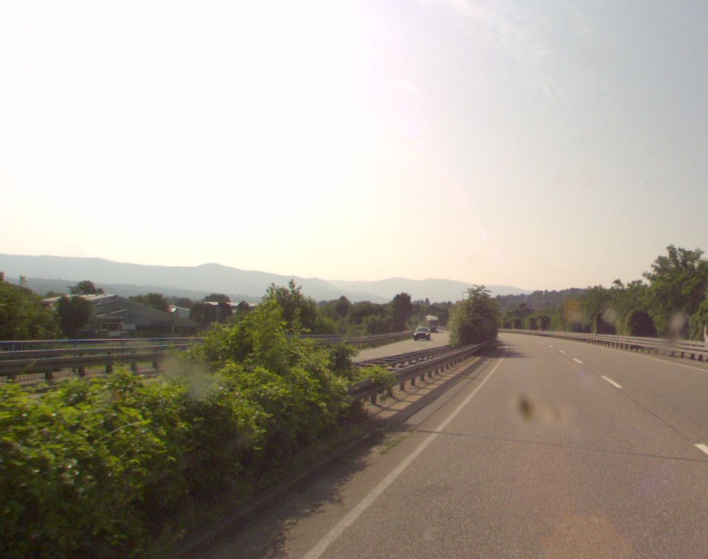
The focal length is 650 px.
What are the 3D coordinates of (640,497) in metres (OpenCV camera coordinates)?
(2.50, 1.90, 5.19)

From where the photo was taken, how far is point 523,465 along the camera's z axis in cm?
684

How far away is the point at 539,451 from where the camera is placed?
7.55 metres

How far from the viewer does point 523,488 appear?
5.85 metres

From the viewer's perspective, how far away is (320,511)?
5760mm

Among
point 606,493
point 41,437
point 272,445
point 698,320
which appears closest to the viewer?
point 41,437

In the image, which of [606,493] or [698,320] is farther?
[698,320]

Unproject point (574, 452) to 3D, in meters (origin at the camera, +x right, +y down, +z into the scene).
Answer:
(2.66, 2.07, 7.42)

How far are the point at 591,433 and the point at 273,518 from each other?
16.4 feet

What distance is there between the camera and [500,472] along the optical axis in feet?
21.7

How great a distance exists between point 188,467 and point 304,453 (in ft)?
7.13

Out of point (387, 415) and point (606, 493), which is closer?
point (606, 493)

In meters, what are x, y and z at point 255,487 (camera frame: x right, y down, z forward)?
(-0.79, 1.81, 6.07)

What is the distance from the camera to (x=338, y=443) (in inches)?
319

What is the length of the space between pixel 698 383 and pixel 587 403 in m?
5.09

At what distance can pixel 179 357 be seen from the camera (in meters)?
8.61

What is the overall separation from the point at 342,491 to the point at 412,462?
1370 millimetres

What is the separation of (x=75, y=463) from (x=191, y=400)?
190 cm

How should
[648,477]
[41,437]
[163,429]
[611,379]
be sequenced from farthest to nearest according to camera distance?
[611,379]
[648,477]
[163,429]
[41,437]

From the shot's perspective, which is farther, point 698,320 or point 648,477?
point 698,320

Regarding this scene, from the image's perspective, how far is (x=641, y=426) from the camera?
29.3 feet

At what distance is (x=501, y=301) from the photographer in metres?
37.1

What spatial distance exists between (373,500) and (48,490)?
2.83 metres
